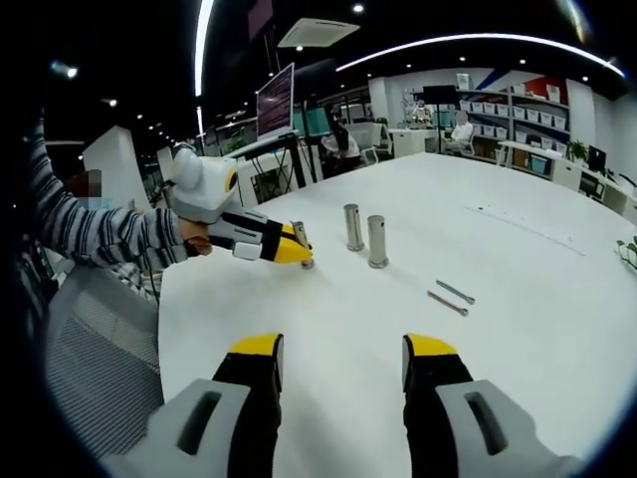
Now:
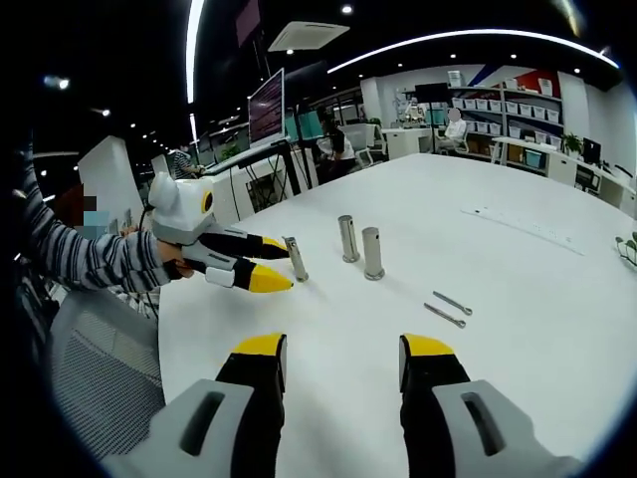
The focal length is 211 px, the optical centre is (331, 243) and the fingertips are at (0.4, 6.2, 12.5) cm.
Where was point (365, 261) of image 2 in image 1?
[369, 250]
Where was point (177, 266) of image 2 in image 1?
[193, 244]
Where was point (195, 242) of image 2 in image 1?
[217, 221]
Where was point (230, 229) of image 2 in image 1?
[250, 212]
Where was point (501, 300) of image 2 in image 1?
[502, 292]
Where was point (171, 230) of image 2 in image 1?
[193, 208]
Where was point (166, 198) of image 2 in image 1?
[190, 176]
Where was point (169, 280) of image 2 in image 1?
[186, 257]
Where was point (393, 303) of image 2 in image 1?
[396, 292]
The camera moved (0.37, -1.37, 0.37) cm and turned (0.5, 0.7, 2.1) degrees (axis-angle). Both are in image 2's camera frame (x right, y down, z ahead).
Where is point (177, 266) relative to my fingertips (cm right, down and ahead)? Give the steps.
In image 1: (193, 244)
Lens distortion: too large to triangulate
Depth: about 20.9 cm
Right of the camera: about -19.1 cm
Down from the camera: about 2.8 cm
Offset = (right, down, depth) - fingertips = (-19.1, 2.8, 20.9) - (0.4, 6.2, 12.5) = (-19.5, -3.4, 8.4) cm
Would closing now pinch that exact spot? no
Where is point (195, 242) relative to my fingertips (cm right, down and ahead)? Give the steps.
In image 1: (217, 221)
Lens distortion: too large to triangulate
Depth: about 20.2 cm
Right of the camera: about -15.3 cm
Down from the camera: about -0.1 cm
Offset = (right, down, depth) - fingertips = (-15.3, -0.1, 20.2) - (0.4, 6.2, 12.5) = (-15.7, -6.3, 7.7) cm
Would closing now pinch that exact spot? no
